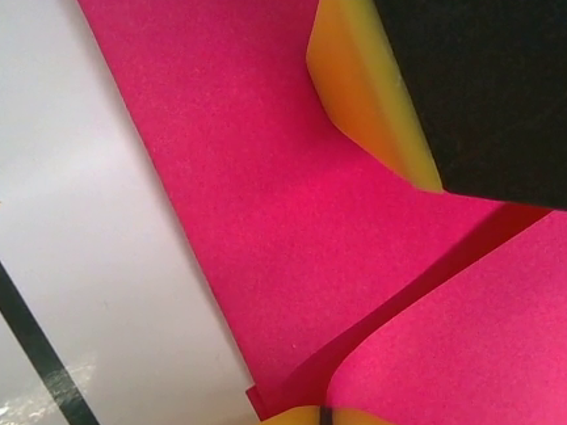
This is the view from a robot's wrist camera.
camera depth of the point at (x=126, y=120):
98 millimeters
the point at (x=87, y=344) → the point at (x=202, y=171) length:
36 millimeters
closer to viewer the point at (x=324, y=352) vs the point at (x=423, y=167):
the point at (x=423, y=167)
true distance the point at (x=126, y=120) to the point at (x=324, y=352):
57 millimeters
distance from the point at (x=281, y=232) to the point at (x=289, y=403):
32 millimeters
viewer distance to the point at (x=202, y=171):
98 millimeters
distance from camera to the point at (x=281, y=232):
99 millimeters
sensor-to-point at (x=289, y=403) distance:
94 millimeters
